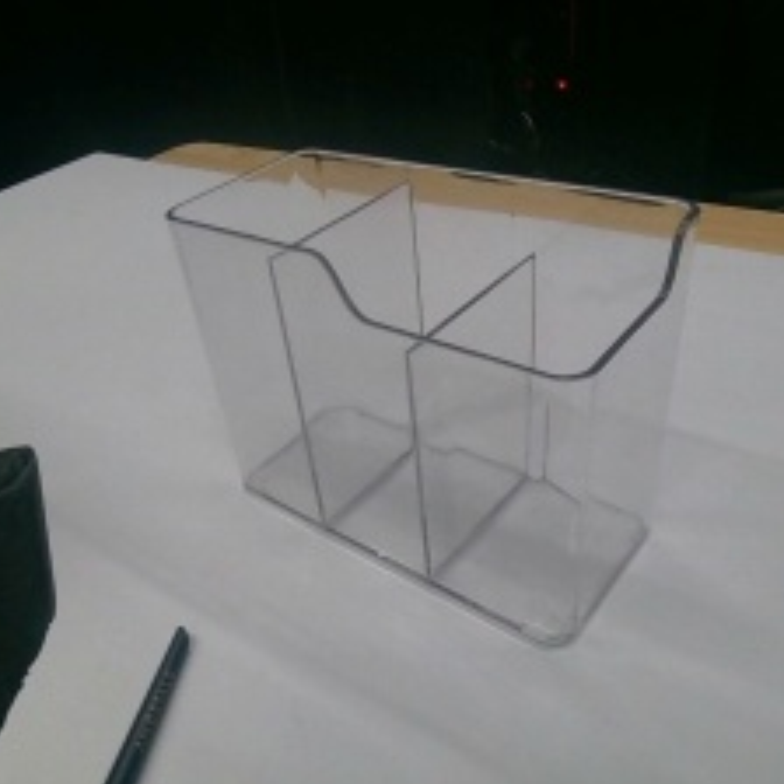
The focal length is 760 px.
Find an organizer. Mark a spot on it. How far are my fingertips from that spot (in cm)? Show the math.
Where the fingertips would meet: at (408, 478), depth ≈ 11.2 cm
Organizer: at (418, 285), depth ≈ 23.8 cm
Ahead = object depth − fingertip depth = 23.8 − 11.2 = 12.6 cm
Right of the fingertips ≈ 1.3 cm
Down from the fingertips ≈ -5.1 cm
Distance = √(ahead² + right² + down²) = √(12.6² + 1.3² + (-5.1)²) = 13.7 cm
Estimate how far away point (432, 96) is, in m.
1.57
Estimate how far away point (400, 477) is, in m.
0.20
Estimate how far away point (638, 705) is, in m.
0.18
